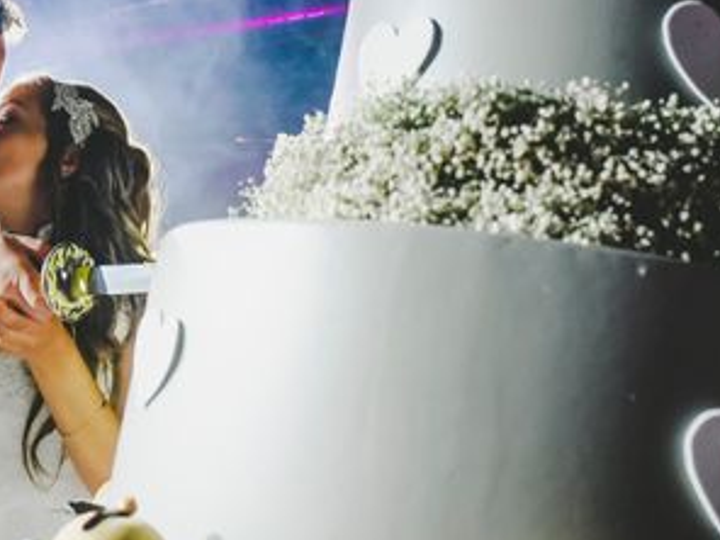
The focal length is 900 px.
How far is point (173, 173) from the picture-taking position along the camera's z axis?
373 inches

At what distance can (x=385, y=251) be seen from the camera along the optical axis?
1.31m

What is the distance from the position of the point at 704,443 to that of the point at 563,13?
808mm

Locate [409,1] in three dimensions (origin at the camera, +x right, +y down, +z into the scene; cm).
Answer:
(9, -53, 182)

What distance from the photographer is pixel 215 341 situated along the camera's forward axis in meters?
1.42

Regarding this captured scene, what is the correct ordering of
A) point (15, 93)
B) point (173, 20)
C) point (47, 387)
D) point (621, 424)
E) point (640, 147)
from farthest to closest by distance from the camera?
point (173, 20) → point (15, 93) → point (47, 387) → point (640, 147) → point (621, 424)

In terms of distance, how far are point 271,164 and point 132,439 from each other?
1.89 feet

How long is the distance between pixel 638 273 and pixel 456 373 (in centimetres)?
27

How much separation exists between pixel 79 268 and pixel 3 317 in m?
0.26

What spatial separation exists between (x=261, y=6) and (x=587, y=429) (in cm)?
629

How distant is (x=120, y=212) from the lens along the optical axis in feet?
9.91

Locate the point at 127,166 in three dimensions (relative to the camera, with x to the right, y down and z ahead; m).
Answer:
(-0.81, -0.36, 3.08)

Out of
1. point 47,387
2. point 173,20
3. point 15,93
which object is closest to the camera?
point 47,387

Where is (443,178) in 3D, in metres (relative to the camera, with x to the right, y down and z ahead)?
(0.13, -0.15, 1.49)

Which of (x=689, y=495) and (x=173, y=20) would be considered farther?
(x=173, y=20)

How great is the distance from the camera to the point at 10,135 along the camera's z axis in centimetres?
291

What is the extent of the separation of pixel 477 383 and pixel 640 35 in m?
0.76

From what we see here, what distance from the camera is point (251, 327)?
54.2 inches

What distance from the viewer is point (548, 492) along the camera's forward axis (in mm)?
1224

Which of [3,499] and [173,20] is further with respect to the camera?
[173,20]

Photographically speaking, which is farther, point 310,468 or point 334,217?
point 334,217

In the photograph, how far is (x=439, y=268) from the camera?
129cm

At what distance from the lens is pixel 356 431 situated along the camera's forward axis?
4.14 feet
